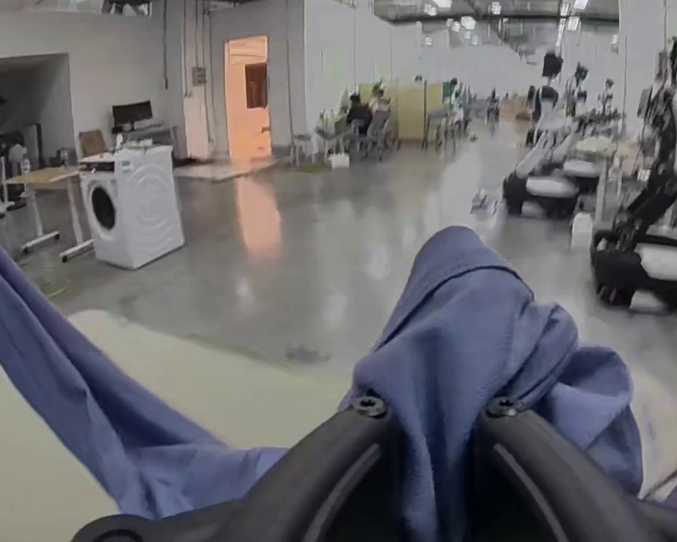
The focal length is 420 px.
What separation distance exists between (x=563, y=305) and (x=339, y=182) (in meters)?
3.834

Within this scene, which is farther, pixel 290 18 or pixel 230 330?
pixel 290 18

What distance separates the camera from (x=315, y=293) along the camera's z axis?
8.647ft

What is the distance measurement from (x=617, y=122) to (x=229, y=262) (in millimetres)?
3905

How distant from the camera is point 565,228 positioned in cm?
325.2

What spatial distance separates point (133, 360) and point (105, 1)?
7676 millimetres

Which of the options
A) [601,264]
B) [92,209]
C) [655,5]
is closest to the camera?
[601,264]

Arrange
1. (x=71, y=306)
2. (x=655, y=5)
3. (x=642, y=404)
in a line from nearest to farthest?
(x=642, y=404) → (x=71, y=306) → (x=655, y=5)

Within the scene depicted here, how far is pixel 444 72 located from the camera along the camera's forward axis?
6.473 metres

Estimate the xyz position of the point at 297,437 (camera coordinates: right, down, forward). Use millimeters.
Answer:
(-103, 371, 903)

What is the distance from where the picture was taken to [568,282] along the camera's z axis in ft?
7.771

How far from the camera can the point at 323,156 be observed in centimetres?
679.0

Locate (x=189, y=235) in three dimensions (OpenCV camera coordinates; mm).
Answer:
(-1413, -298, 3828)

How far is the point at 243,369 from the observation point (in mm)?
1149

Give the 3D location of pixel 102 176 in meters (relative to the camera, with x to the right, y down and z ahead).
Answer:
(-1.813, -0.629, 2.834)

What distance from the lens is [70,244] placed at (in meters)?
3.539

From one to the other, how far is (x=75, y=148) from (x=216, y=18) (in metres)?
3.397

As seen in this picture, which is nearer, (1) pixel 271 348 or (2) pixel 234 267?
(1) pixel 271 348

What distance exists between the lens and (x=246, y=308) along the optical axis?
248.5 centimetres

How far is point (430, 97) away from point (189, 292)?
5.297 metres

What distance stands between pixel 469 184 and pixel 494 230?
5.680 ft

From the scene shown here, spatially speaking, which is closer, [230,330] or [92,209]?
[230,330]

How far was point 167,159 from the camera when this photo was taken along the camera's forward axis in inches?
122.76
